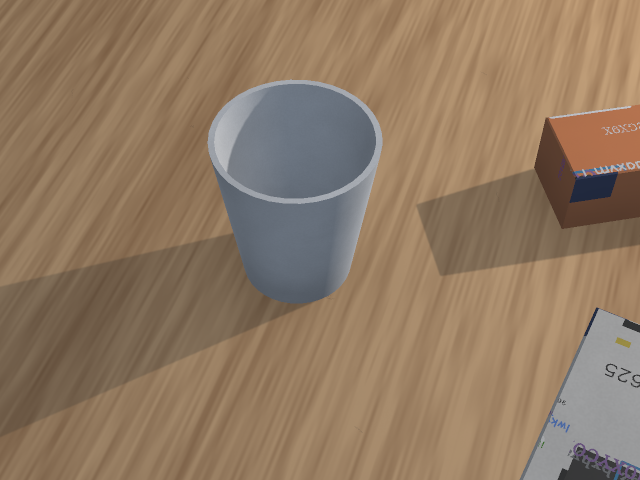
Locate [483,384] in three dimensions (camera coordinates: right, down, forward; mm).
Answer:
(79, 70, 506)

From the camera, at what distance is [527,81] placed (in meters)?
0.64

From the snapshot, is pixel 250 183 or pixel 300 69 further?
pixel 300 69

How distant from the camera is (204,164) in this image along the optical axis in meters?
0.60

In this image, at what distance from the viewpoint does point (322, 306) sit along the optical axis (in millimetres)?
535

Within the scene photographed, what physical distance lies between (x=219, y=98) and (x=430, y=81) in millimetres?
129

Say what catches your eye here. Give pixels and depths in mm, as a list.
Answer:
- cup (295, 162): 540 mm

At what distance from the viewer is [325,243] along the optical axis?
492mm

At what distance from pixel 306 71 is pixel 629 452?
431 mm

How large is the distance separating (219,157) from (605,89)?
0.27 meters

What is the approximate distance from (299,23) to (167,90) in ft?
0.34

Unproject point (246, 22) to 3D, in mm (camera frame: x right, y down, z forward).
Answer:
(-48, -141, 679)

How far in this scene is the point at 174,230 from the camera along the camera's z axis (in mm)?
566

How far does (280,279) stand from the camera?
1.695 ft

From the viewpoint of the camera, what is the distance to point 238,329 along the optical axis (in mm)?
525

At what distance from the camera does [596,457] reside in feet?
0.84

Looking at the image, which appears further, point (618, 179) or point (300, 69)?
point (300, 69)
